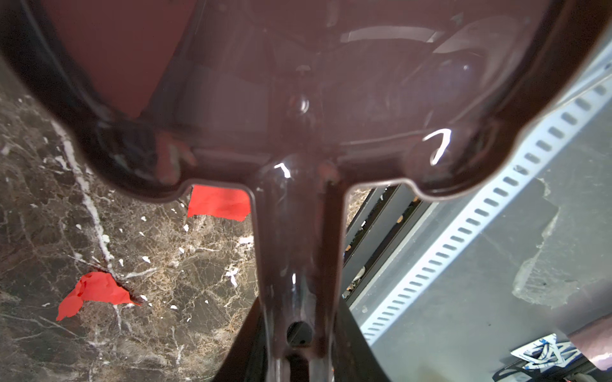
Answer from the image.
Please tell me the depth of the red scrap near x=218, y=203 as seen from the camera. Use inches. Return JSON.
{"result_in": 7.0}
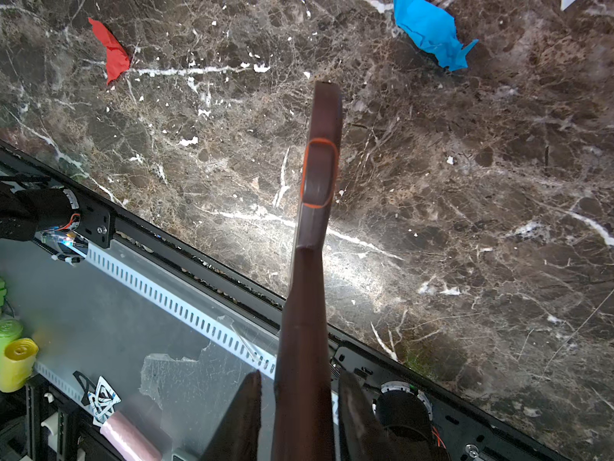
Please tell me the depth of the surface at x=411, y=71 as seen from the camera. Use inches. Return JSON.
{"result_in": 10.6}
